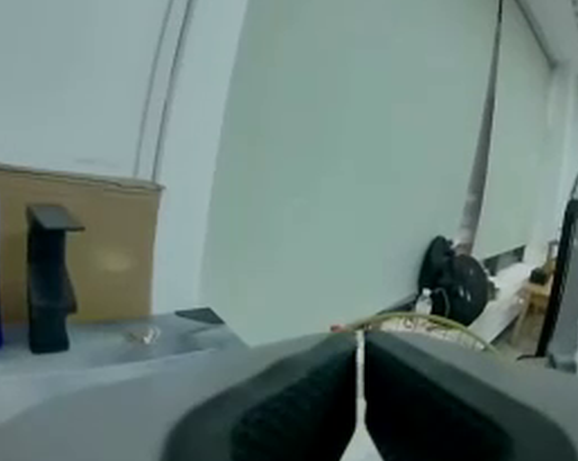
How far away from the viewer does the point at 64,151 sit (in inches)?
17.29

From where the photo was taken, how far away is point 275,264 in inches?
37.16

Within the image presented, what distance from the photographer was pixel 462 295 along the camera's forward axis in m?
1.51

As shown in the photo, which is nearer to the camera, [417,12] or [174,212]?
[174,212]

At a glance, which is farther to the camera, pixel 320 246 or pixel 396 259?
pixel 396 259

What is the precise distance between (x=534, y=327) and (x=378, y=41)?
7.975 ft

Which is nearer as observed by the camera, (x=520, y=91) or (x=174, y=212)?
(x=174, y=212)

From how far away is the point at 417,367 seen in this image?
82 millimetres

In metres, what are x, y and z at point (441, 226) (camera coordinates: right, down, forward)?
(0.754, -0.006, 1.581)

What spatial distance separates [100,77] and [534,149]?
320.1 centimetres

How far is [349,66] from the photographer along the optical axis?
3.083ft

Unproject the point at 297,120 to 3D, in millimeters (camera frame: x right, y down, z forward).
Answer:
(18, -292, 874)

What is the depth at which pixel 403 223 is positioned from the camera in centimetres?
133.0

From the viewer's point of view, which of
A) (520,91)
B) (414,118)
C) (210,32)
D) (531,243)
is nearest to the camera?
(210,32)

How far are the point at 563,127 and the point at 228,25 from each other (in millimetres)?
3498

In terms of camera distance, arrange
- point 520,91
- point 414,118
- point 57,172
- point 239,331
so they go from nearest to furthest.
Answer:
1. point 57,172
2. point 239,331
3. point 414,118
4. point 520,91

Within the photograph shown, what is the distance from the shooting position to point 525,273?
100.37 inches

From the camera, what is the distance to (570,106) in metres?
2.48

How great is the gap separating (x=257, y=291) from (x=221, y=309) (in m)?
0.11

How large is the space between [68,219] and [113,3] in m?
0.32

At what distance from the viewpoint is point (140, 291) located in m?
0.53

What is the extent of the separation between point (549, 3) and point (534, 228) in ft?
7.04

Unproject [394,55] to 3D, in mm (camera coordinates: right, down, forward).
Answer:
(363, -622, 1056)
